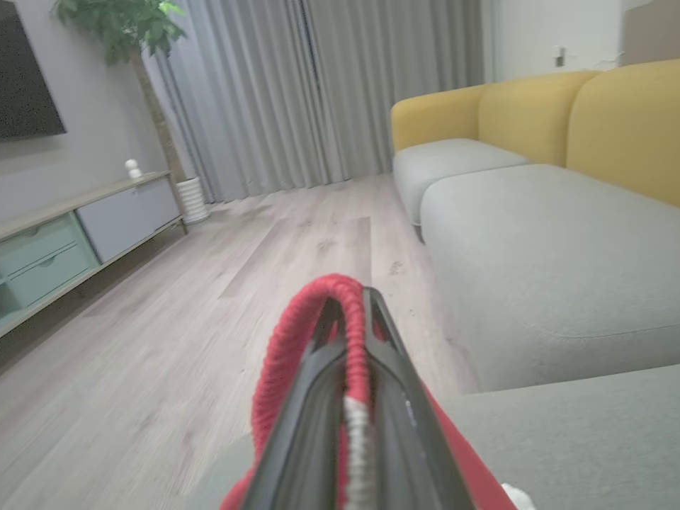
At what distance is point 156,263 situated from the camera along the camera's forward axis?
228.7cm

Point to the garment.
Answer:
(297, 341)

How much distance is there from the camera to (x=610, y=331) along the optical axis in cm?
49.5

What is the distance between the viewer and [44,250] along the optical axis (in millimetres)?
1628

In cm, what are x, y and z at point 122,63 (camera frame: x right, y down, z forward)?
(-175.5, -155.3, 286.3)

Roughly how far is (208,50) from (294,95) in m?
0.869

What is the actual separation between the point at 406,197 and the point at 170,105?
9.247ft

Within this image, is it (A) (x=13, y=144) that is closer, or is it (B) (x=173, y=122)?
(A) (x=13, y=144)

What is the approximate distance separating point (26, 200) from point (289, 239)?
4.755ft

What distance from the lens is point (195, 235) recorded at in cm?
272.5

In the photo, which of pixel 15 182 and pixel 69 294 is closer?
pixel 15 182

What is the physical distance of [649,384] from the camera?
36.6cm

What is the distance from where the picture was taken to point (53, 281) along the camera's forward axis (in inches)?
65.00

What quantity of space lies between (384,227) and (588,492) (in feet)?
6.094

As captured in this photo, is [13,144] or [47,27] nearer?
[13,144]

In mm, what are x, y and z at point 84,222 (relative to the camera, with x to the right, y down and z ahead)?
(-1343, -174, 1850)

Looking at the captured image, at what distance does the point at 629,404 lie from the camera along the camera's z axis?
0.340 metres

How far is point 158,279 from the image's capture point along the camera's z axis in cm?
201.7

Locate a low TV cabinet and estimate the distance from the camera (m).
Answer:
[27,248], 1.559 m
